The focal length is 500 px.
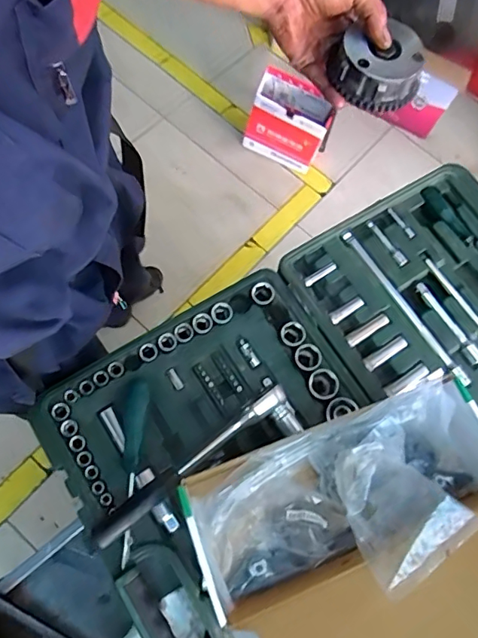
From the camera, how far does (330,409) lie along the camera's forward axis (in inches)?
22.62

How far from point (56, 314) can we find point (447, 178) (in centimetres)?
56.4

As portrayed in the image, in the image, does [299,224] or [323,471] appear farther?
[299,224]

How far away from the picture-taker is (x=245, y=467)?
494mm

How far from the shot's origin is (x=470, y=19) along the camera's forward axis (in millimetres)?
1341

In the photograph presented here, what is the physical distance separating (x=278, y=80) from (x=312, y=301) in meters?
1.101

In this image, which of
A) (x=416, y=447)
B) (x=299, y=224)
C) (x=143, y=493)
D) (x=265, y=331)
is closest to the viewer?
(x=143, y=493)

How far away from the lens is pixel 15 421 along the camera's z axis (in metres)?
1.369

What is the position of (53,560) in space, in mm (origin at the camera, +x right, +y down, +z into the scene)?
(-216, 281, 589)

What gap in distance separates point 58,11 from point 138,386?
1.185 ft

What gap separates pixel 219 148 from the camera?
165.1 cm

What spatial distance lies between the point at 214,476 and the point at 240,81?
1.534 m

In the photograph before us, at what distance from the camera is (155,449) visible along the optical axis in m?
0.555

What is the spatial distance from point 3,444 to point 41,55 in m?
1.254

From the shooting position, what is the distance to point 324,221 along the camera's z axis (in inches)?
64.86

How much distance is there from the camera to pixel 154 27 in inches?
63.68

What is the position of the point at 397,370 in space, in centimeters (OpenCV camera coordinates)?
(19.4, 6.3, 61.6)

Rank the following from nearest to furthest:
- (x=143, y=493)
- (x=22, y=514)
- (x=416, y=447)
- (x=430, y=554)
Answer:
(x=430, y=554), (x=143, y=493), (x=416, y=447), (x=22, y=514)

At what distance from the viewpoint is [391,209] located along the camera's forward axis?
68.2 cm

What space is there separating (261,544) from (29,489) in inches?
39.41

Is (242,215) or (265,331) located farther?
(242,215)

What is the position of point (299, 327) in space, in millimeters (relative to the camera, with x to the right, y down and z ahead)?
(73, 10, 607)

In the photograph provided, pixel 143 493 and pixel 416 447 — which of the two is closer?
pixel 143 493
